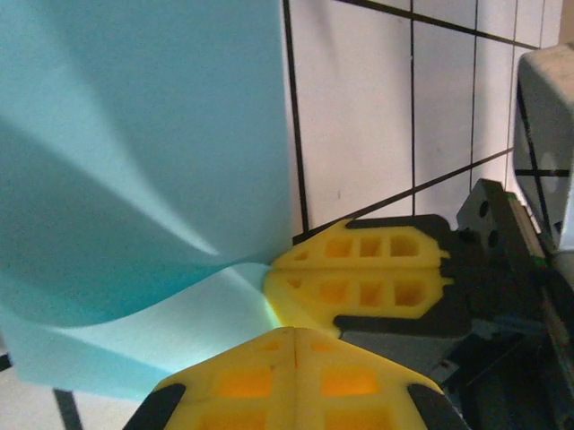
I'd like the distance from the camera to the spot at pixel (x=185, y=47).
11 cm
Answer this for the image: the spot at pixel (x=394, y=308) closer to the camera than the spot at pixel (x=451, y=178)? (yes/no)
Yes
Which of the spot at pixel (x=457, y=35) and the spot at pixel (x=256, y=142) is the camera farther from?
The spot at pixel (x=457, y=35)
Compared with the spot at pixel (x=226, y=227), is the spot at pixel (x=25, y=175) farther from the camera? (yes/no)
No
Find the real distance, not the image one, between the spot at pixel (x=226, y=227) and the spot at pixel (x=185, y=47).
6 cm
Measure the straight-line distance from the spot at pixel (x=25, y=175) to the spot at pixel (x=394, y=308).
11 cm
